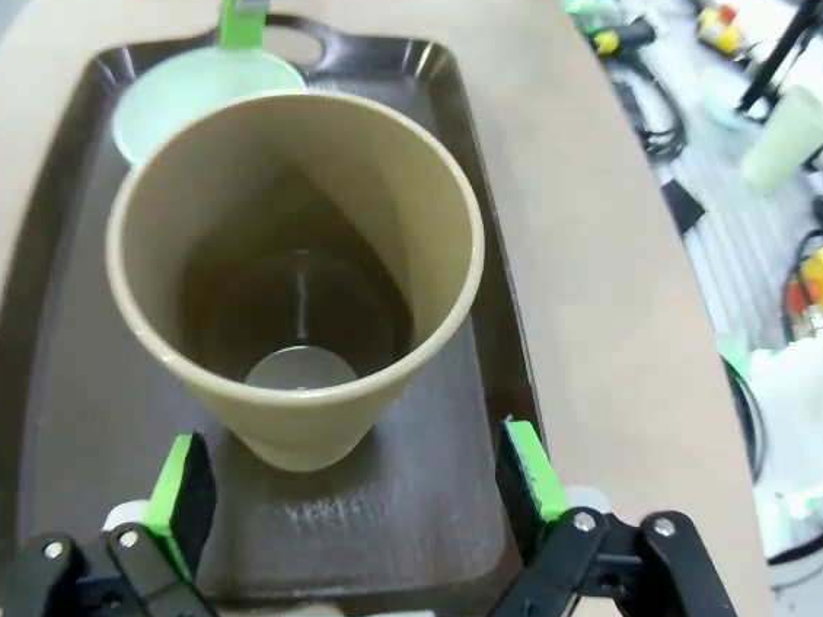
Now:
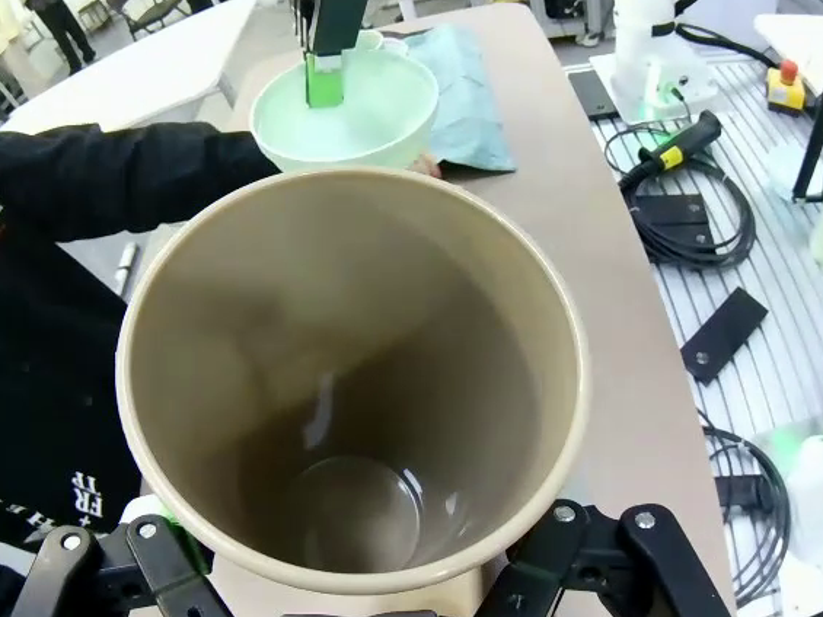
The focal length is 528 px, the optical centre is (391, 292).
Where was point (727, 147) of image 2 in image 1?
[656, 58]
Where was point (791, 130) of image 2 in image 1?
[720, 64]
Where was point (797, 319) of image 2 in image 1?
[731, 229]
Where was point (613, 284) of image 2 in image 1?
[578, 106]
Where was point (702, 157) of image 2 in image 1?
[632, 57]
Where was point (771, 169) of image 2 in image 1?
[703, 88]
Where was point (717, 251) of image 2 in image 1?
[651, 138]
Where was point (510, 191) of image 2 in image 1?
out of view
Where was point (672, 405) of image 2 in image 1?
[661, 249]
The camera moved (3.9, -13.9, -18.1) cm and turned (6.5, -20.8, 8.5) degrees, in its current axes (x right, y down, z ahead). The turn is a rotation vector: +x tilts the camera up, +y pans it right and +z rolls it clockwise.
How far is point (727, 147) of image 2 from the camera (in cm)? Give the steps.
In image 1: (656, 58)
Lens distortion: too large to triangulate
Depth ≈ 77.3 cm
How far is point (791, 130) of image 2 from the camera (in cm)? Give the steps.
In image 1: (720, 64)
Lens distortion: too large to triangulate
Depth ≈ 75.6 cm
